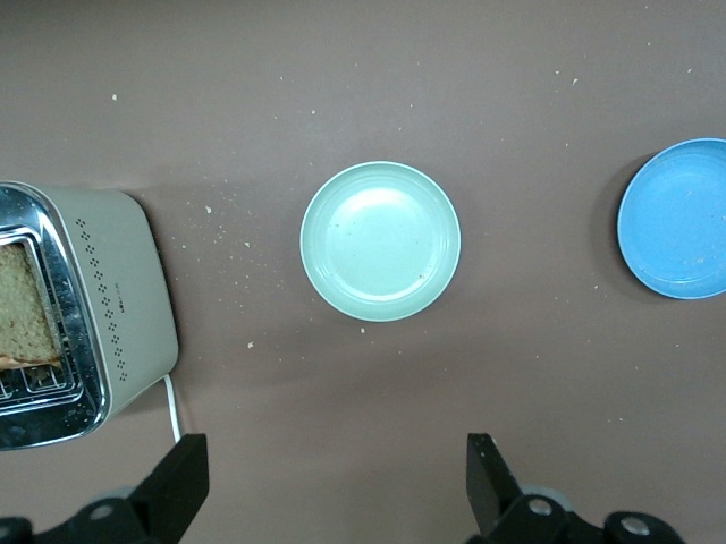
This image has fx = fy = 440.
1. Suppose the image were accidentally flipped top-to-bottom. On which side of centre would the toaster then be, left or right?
Left
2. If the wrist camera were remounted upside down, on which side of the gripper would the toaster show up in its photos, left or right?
Right
